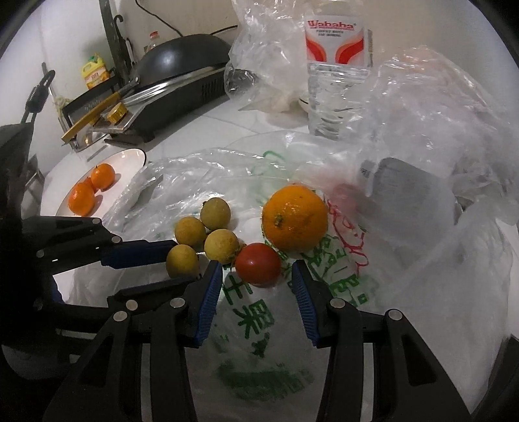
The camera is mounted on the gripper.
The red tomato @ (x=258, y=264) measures 1 inch across.
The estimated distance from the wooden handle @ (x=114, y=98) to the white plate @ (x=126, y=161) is 10 inches.
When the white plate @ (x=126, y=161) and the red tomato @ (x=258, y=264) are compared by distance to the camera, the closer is the red tomato.
